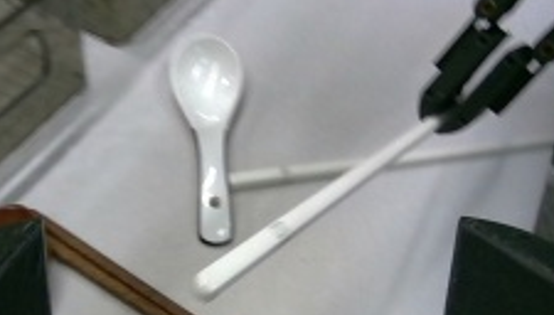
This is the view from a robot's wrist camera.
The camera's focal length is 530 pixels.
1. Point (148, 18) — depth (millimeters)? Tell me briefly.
Point (148, 18) is at a depth of 358 mm.
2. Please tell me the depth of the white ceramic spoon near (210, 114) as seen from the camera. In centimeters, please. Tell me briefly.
Looking through the camera, the white ceramic spoon near (210, 114) is about 30.5 cm away.
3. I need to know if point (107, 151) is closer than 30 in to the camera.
yes
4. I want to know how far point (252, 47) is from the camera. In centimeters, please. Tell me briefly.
The distance from the camera to point (252, 47) is 36.4 cm.
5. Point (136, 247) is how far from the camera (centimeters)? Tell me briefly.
Relative to the camera, point (136, 247) sits at a depth of 25.2 cm.
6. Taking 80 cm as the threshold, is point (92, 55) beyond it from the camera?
no
